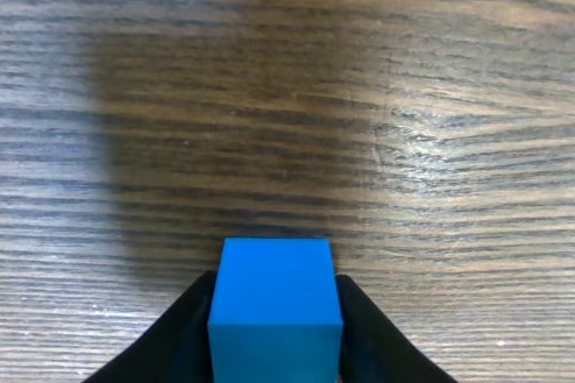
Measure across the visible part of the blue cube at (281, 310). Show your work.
Physical size ≈ 2.5 cm
Edge pixels: (211, 310), (339, 310)
Size in pixels = 339 - 211 = 128 px
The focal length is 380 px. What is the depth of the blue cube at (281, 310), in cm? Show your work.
Distance = focal length * physical size / size in pixels = 380 * 2.5 / 128 = 7.4 cm
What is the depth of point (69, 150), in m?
0.083
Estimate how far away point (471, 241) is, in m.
0.094
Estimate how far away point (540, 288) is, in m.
0.102
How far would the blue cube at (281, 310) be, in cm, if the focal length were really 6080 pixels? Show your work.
Distance = focal length * physical size / size in pixels = 6080 * 2.5 / 128 = 118.8 cm
